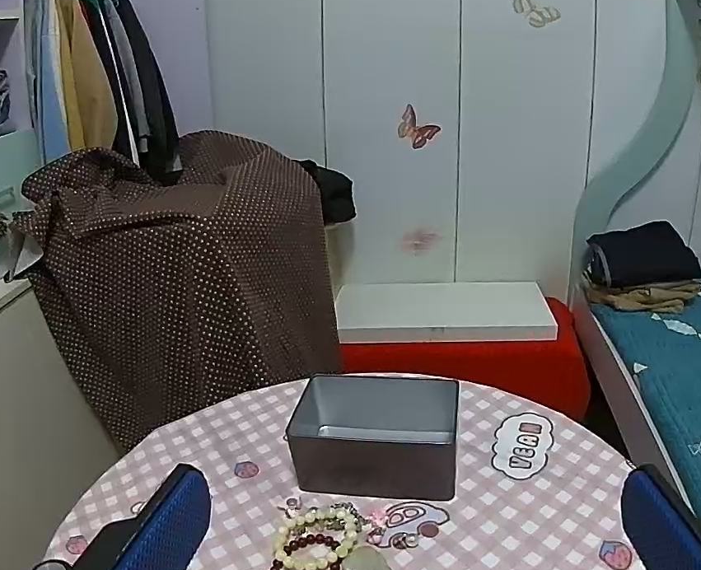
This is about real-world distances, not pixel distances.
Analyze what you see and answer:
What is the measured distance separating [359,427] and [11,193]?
36.78 inches

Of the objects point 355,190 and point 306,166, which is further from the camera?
point 355,190

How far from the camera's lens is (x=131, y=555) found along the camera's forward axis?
0.251 ft

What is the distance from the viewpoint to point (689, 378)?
3.079 ft

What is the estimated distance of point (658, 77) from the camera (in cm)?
124.0

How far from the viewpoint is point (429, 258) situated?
5.238 ft

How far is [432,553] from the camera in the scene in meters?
0.359

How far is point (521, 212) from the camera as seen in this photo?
1.494m

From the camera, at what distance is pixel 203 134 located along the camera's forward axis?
1.387 meters

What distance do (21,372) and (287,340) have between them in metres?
0.578

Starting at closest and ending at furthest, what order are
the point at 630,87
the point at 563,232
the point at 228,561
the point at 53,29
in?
the point at 228,561, the point at 53,29, the point at 630,87, the point at 563,232

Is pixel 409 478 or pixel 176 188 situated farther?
pixel 176 188

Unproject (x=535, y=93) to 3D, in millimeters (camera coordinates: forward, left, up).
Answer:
(1344, -523, 570)

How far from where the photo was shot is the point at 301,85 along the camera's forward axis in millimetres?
1439

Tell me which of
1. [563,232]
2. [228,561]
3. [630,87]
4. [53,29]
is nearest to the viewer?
[228,561]

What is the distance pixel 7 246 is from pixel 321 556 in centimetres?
93.1

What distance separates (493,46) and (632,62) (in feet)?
1.390

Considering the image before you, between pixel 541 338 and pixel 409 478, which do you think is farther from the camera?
pixel 541 338

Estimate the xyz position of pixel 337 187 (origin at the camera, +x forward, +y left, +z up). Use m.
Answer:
(1.376, 0.039, 0.266)

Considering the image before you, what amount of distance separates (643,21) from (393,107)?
0.814 m

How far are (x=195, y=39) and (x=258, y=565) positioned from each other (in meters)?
1.438

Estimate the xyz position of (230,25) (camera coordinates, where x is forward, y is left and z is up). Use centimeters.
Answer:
(138.1, 38.4, 78.8)

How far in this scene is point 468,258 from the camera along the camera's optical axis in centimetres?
157.7
